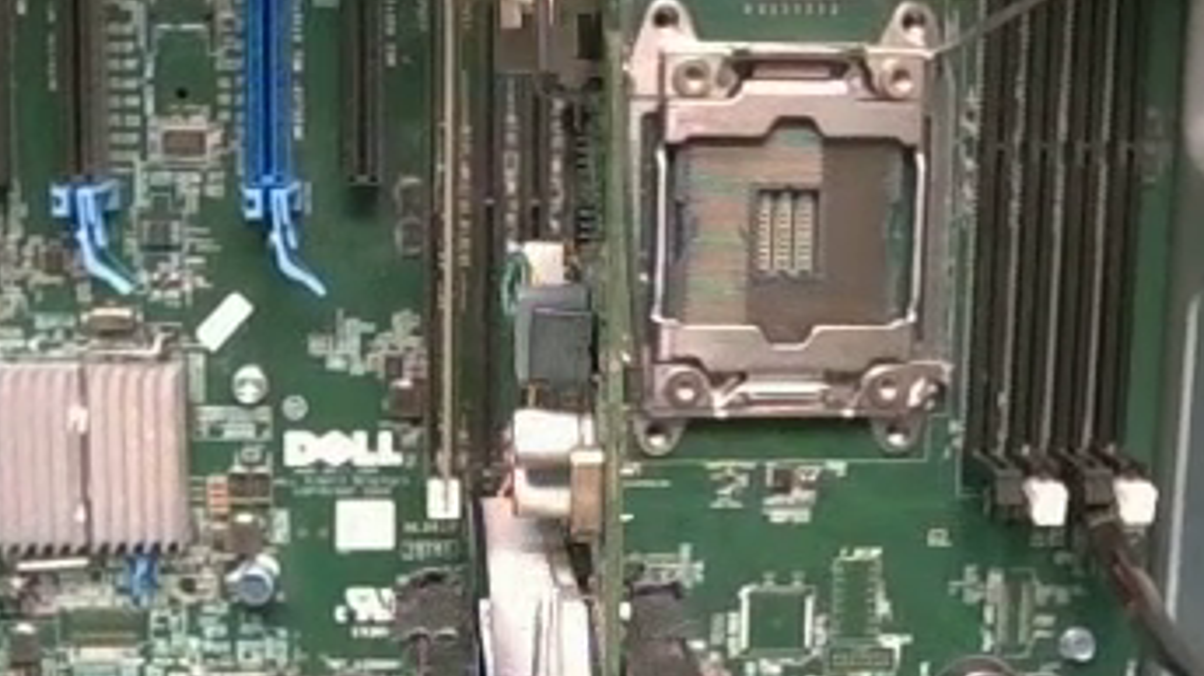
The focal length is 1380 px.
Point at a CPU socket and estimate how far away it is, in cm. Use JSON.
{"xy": [789, 159], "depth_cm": 30.9}
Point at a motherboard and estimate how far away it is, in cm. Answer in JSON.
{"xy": [243, 208], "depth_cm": 29.7}
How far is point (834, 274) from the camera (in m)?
0.312
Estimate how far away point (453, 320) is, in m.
0.307
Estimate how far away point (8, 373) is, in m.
0.301
